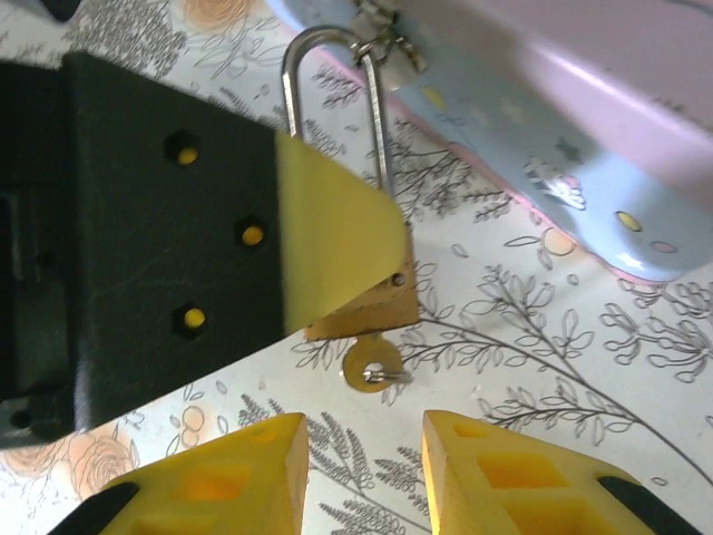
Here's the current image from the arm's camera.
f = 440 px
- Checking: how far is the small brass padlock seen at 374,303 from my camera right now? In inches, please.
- 4.1 in
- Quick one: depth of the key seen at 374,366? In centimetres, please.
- 12.6 cm
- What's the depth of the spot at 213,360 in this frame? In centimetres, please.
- 7.0 cm
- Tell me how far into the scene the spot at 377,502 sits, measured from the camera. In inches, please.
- 4.9 in
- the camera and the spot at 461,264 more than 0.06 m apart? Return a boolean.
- True
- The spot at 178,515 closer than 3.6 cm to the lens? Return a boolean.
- False
